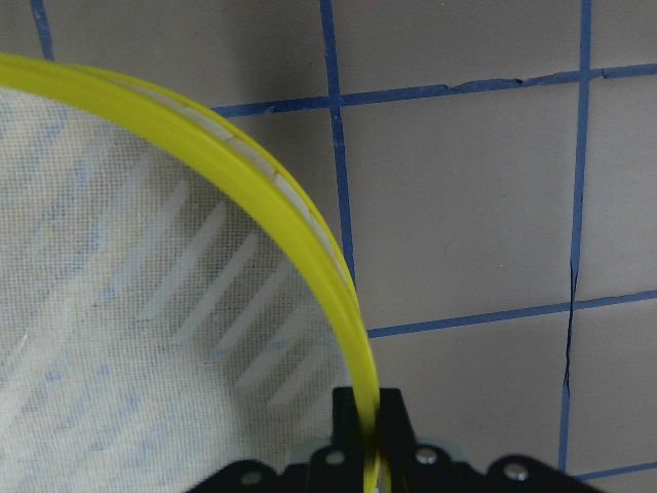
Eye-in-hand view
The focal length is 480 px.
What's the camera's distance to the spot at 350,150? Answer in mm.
Close to 445 millimeters.
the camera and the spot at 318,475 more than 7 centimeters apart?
yes
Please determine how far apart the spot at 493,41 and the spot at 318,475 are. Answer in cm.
That's roughly 42.5 centimeters.
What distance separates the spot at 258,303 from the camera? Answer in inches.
Depth: 7.0 inches.
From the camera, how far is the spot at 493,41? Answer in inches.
About 16.9 inches.
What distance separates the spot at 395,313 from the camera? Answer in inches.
Around 19.6 inches.
